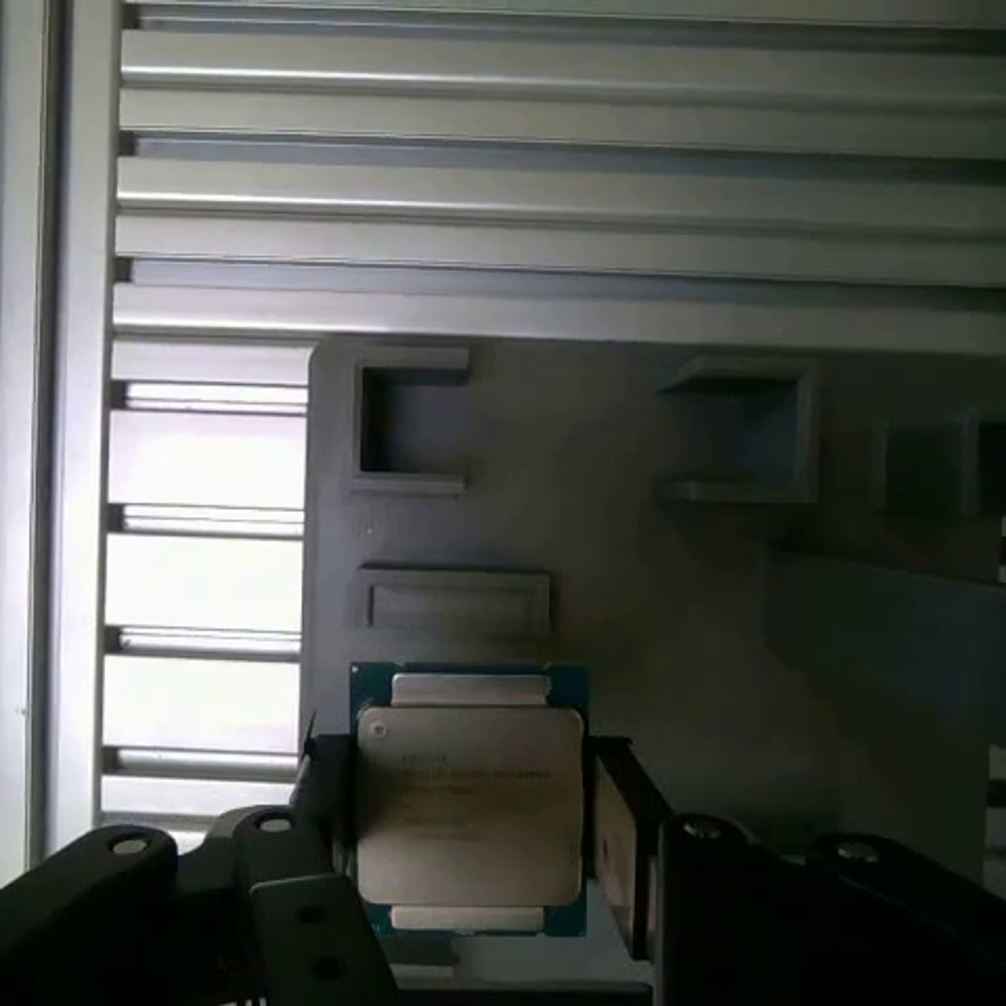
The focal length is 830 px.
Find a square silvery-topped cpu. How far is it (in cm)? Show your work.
Location: (470, 753)
Opposite edges: (469, 667), (469, 931)
Span in pixels = 931 - 667 = 264 px
Real span ≈ 5.0 cm
Depth = focal length * real span / span in pixels = 830 * 5.0 / 264 = 15.7 cm
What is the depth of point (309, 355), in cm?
26.3
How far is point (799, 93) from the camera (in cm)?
25.7
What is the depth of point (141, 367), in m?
0.264
